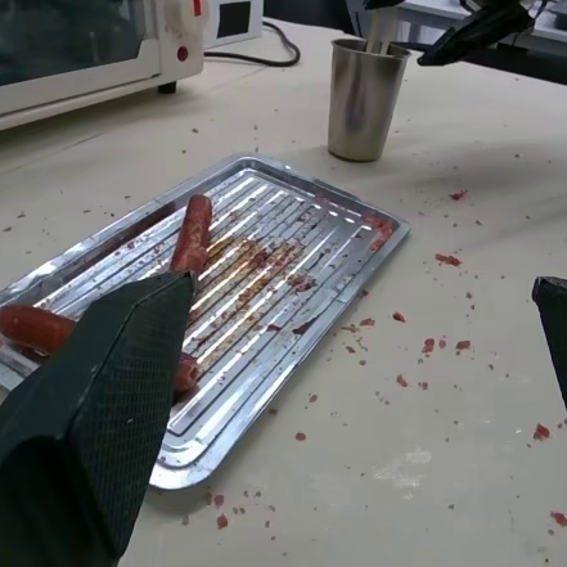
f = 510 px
If an object sitting exactly at the photo's centre swapped places with the sausage, which way would that object move, right or left?
Answer: Left.
If a cursor that belongs on the sausage sat on the cup instead, which way would it be off, right or left?
Answer: Right.
